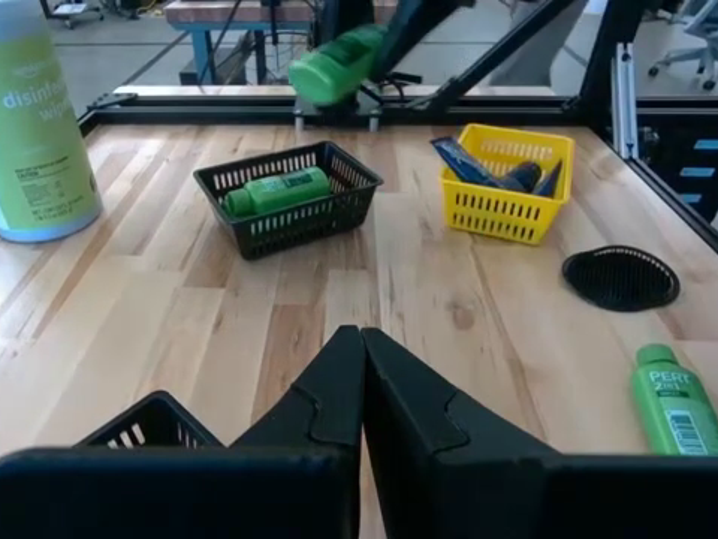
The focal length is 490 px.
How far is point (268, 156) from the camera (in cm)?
50.4
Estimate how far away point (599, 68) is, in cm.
64.2
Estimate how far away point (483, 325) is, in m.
0.38
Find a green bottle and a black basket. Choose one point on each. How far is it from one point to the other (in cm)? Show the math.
Green bottle: pixel (682, 427), depth ≈ 27.2 cm
Black basket: pixel (320, 217), depth ≈ 44.9 cm
Difference in the image plane ≈ 24.7 cm
Depth difference = 44.9 - 27.2 = 17.7 cm
Straight-line distance = sqrt(difference in the image plane^2 + depth difference^2) = sqrt(24.7^2 + 17.7^2) = 30.4 cm
